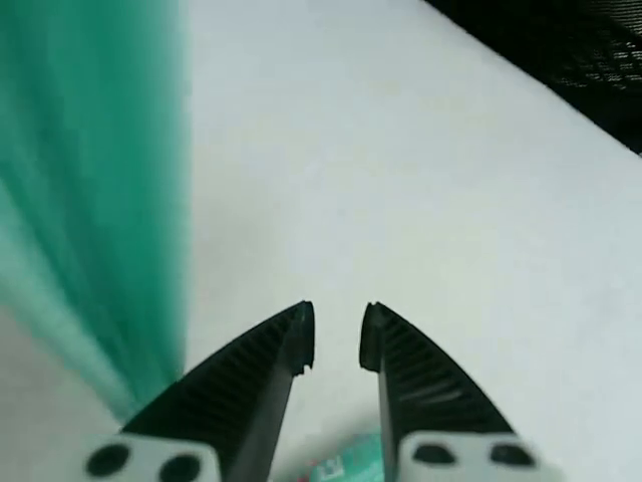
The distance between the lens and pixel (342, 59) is 28.2 cm.
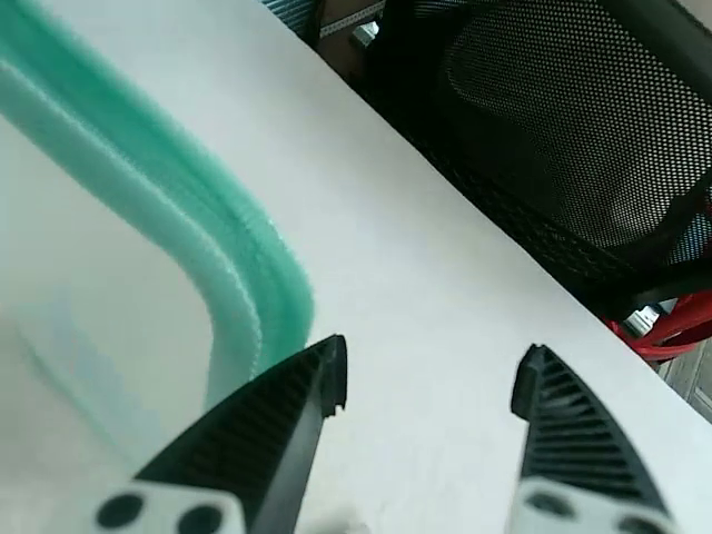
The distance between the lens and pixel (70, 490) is 24.4 cm.
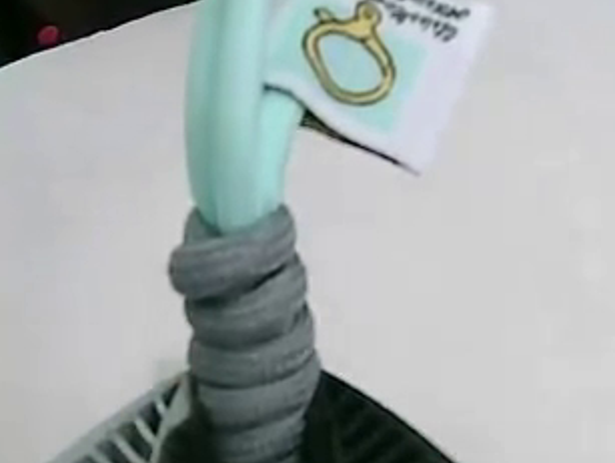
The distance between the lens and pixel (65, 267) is 36.0 cm.
